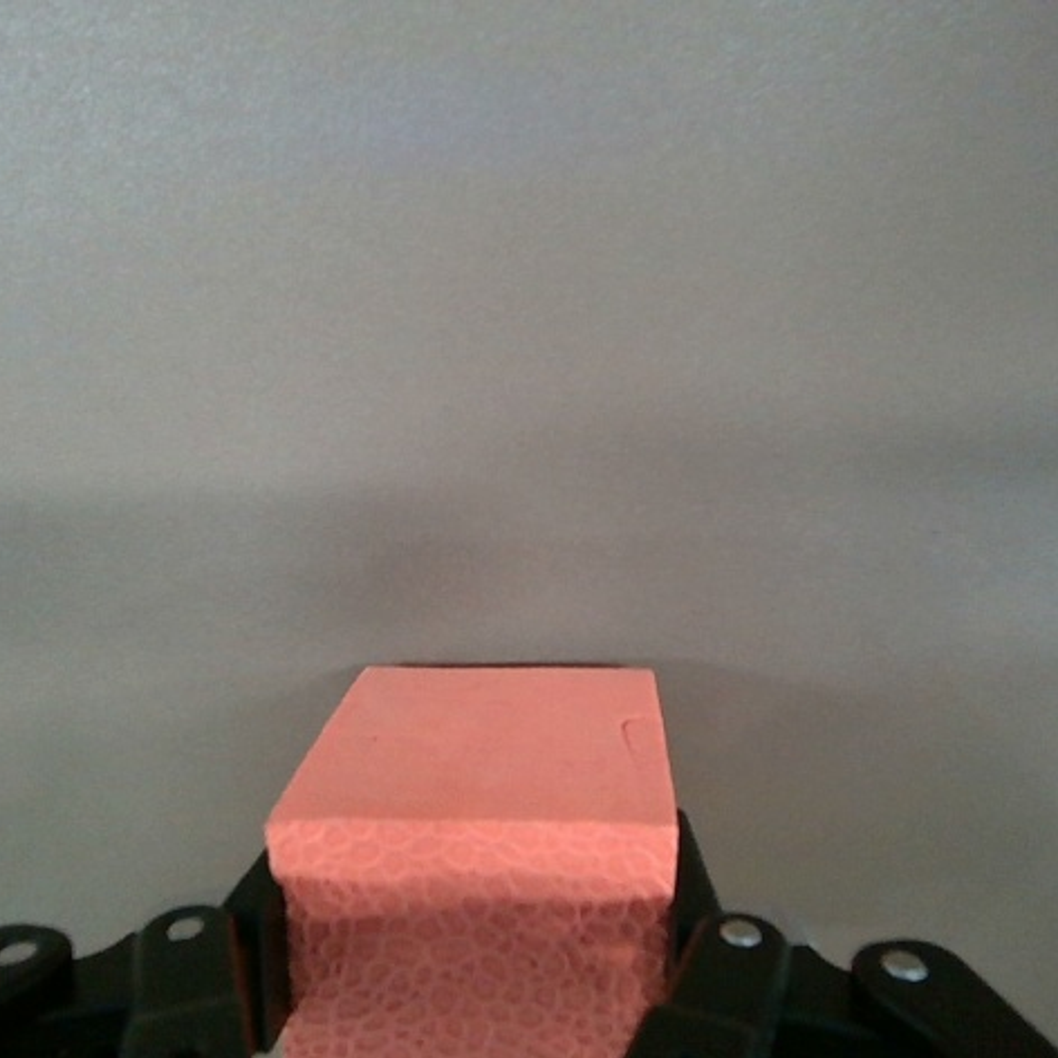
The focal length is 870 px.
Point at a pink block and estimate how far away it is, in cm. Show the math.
Pixel: (471, 830)
Edges: (274, 871), (673, 871)
Size in pixels = 673 − 274 = 399 px
Actual size ≈ 5.9 cm
Distance from the camera = focal length × actual size ÷ size in pixels = 870 × 5.9 ÷ 399 = 12.9 cm
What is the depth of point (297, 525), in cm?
18.3
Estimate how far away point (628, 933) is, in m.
0.129
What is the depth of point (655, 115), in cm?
16.2
